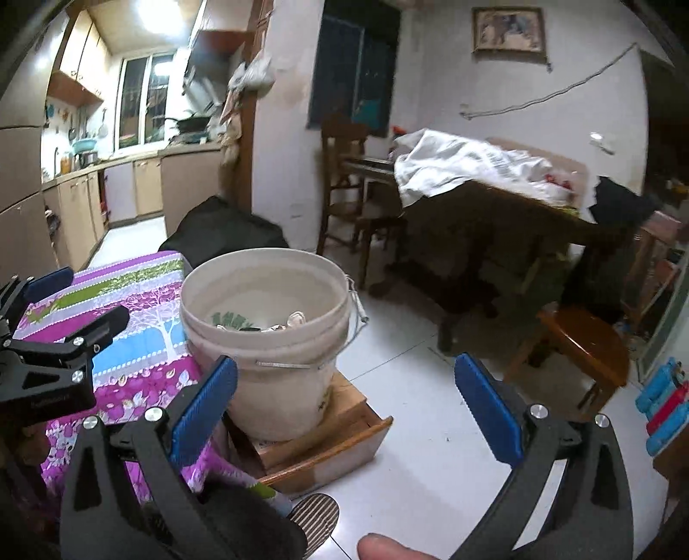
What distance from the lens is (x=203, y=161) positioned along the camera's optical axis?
1.415m

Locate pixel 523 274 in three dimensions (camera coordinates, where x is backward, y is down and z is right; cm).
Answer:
(-138.6, -5.6, 111.0)

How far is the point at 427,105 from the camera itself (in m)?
1.773

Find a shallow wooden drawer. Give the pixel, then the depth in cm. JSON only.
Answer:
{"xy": [340, 435], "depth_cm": 49.1}

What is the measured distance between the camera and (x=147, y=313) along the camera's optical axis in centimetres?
34.4

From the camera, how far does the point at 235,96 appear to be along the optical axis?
3.870 feet

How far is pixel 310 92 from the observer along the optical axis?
135.6 centimetres

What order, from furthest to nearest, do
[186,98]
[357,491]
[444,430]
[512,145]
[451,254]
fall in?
[186,98] → [512,145] → [451,254] → [444,430] → [357,491]

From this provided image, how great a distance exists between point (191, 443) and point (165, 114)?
13.108ft

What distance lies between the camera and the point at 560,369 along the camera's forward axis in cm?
98.1

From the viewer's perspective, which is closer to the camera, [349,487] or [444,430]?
[349,487]

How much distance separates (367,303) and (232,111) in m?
1.418

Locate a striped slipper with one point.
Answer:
[315, 517]

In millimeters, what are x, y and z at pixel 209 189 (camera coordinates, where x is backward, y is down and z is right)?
(-1539, -635, -933)

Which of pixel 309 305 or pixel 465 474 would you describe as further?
pixel 465 474

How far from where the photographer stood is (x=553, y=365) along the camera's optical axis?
1.014m

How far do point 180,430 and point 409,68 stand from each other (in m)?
2.572

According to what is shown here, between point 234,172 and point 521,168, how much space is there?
1.590m

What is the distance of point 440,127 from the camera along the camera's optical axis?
1.745 meters
